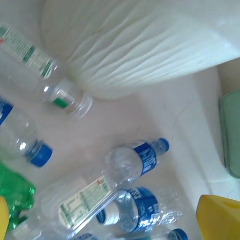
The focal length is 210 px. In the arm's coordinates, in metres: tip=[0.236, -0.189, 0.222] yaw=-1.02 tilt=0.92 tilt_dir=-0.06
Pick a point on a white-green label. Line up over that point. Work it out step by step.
White-green label: at (70, 206)
Going straight down, the gripper lands at: (11, 194)
Offset right in the image ≈ 0.066 m
Offset up in the image ≈ -0.015 m
Image right, in the arm's axes = (cos(yaw), sin(yaw)) = (cos(-1.02), sin(-1.02)) = (0.523, -0.852)
Image up, in the arm's axes = (-sin(yaw), cos(yaw)) = (0.852, 0.523)
Move = offset right · image right + offset up · image up = 0.066 · (0.523, -0.852) + (-0.015) · (0.852, 0.523) = (0.022, -0.064) m
New position = tip + move = (0.236, -0.189) + (0.022, -0.064) = (0.258, -0.253) m
Distance to move = √(0.022² + (-0.064)²) = 0.068 m
Already lined up (within 0.02 m)? 0.068 ≥ 0.02, so no
